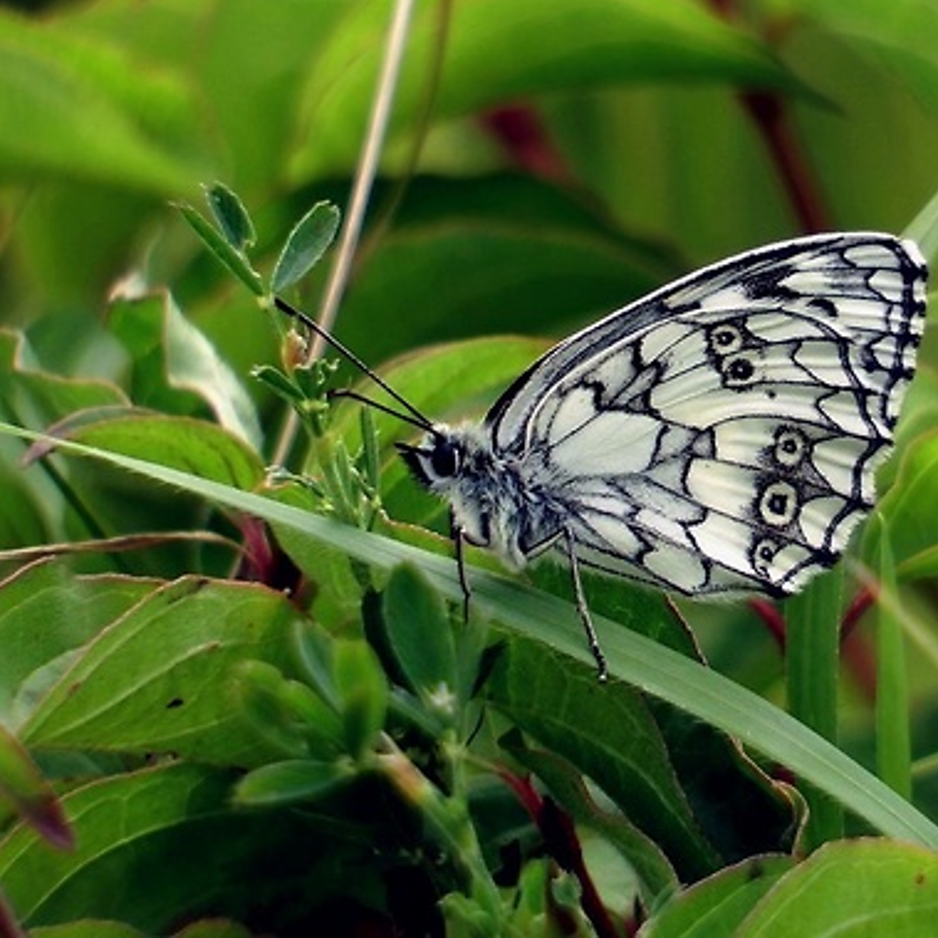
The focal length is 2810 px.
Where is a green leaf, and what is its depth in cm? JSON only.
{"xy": [528, 50], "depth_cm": 19.7}
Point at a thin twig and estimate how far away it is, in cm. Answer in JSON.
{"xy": [382, 95], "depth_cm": 17.8}
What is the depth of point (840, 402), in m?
0.165
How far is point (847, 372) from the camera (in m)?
0.165
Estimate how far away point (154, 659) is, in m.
0.137
